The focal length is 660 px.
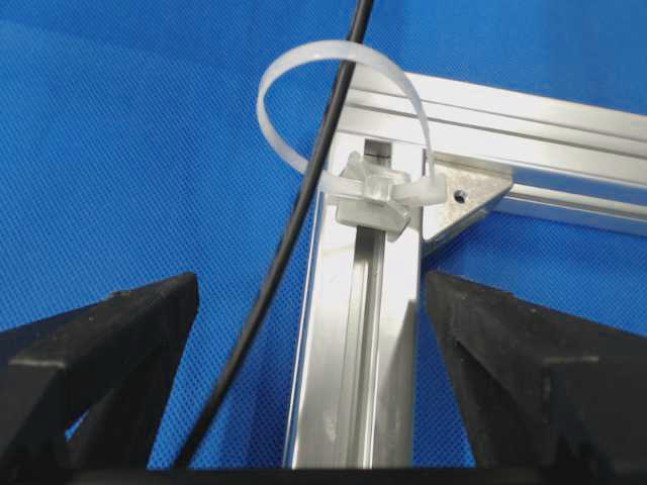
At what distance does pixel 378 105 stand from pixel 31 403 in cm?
14.9

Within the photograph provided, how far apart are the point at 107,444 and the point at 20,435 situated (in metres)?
0.04

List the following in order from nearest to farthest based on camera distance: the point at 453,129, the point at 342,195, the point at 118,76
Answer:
the point at 342,195, the point at 453,129, the point at 118,76

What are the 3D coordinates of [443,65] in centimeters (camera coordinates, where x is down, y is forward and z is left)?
(-7.2, 25.4, -4.8)

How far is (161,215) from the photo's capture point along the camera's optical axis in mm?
208

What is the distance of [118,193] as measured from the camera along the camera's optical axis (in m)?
0.21

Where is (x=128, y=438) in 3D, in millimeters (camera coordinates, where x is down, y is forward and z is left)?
(34, 121, 35)

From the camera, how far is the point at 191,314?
15.1cm

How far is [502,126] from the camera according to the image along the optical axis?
20.8cm

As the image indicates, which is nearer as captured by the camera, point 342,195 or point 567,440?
point 567,440

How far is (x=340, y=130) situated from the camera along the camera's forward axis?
0.20m

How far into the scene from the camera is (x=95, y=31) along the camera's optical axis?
237 mm

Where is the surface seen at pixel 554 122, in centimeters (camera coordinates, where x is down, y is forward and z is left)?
(-4.1, 21.0, -7.5)

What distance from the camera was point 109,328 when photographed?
11.2 cm

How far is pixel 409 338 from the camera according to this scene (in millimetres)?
172

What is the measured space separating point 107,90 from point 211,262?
0.245 ft

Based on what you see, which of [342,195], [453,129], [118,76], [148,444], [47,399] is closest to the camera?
[47,399]

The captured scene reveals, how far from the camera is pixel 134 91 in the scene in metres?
0.23

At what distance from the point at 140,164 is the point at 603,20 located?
0.664 ft

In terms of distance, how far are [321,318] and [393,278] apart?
0.076 ft

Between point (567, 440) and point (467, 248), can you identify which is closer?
point (567, 440)

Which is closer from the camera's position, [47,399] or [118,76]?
[47,399]

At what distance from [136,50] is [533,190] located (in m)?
0.15
